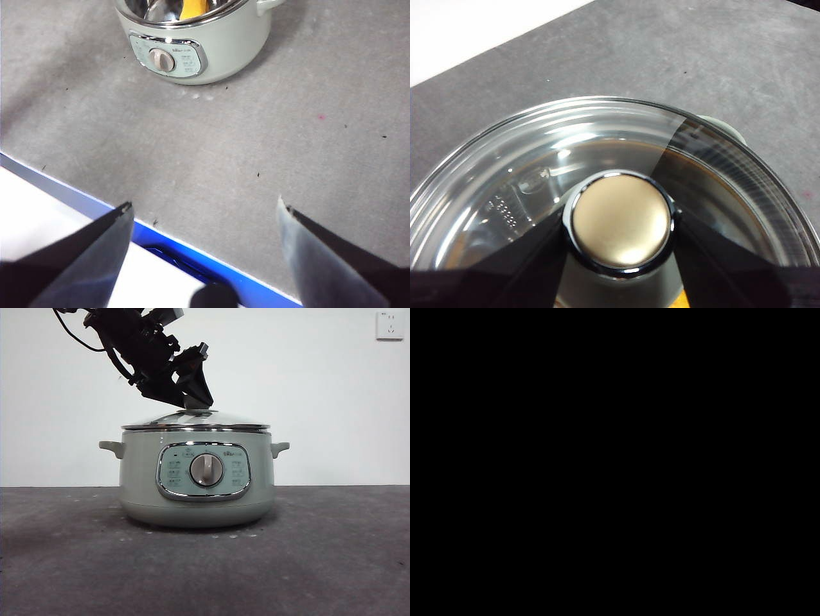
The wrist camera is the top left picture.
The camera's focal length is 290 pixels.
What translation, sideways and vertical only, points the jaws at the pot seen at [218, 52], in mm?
11 mm to the right and 57 mm up.

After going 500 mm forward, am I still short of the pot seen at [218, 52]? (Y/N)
N.

